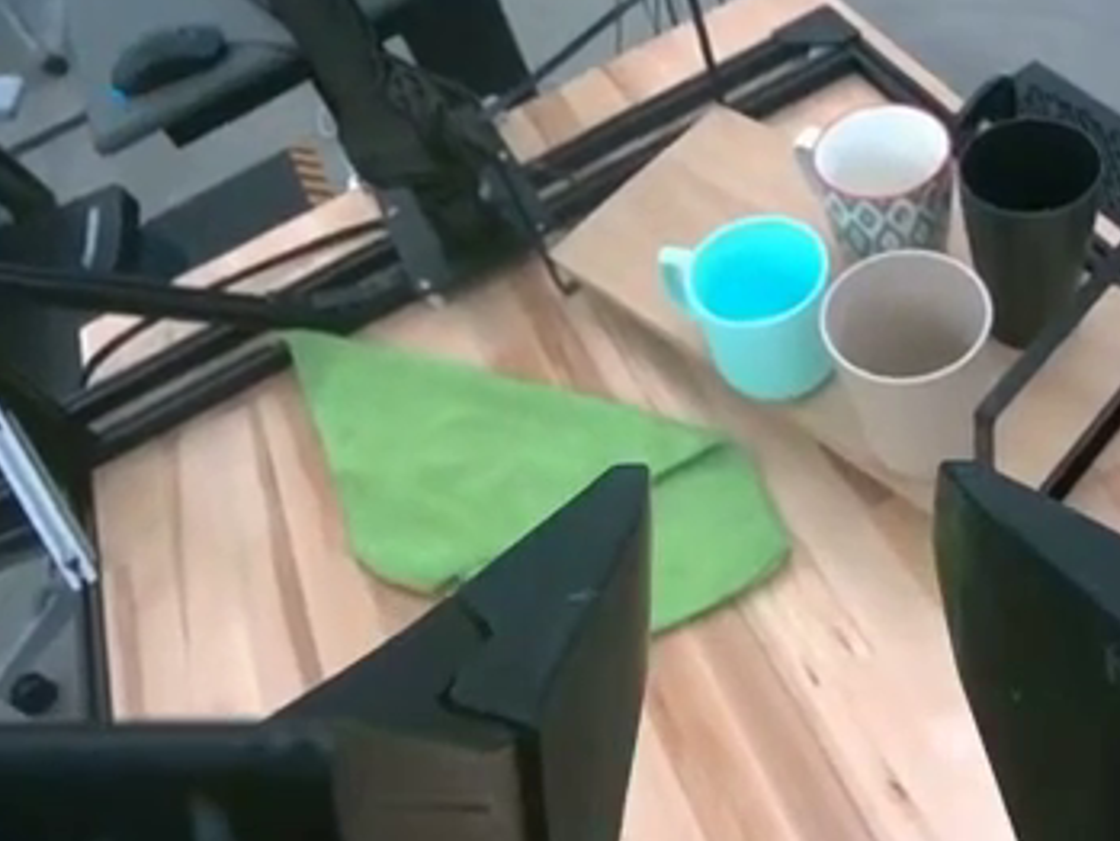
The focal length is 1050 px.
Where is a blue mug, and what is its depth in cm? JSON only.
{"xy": [742, 284], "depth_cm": 65.5}
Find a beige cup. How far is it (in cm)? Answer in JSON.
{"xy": [906, 300], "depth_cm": 57.0}
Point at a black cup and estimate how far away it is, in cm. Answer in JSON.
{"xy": [1028, 155], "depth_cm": 59.8}
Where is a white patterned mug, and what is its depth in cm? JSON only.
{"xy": [877, 155], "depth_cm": 64.6}
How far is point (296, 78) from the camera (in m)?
1.09
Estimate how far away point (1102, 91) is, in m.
2.04
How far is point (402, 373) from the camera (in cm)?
82.2
